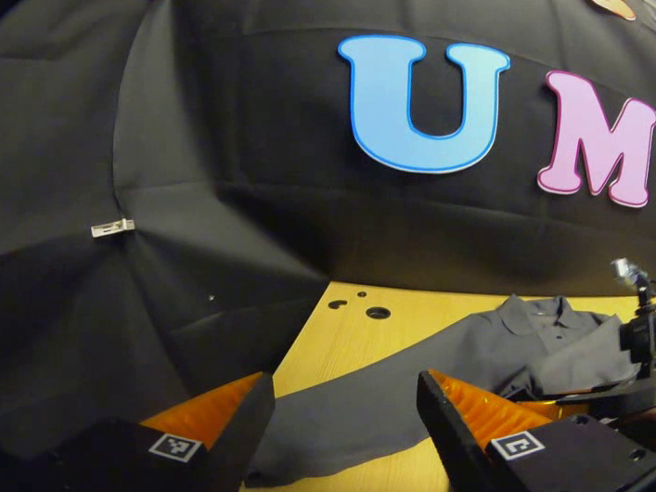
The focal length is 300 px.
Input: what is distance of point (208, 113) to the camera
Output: Seen from the camera, point (208, 113) lies at a depth of 0.52 meters.
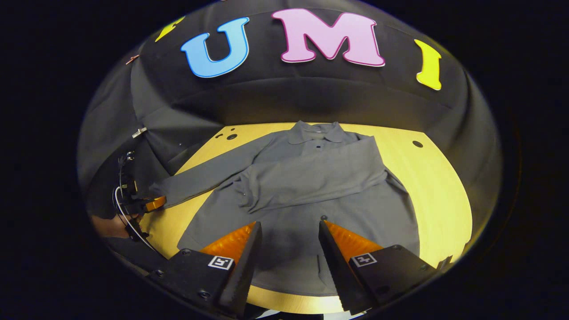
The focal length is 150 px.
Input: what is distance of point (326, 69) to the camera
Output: Seen from the camera, point (326, 69) lies at a depth of 0.37 meters.
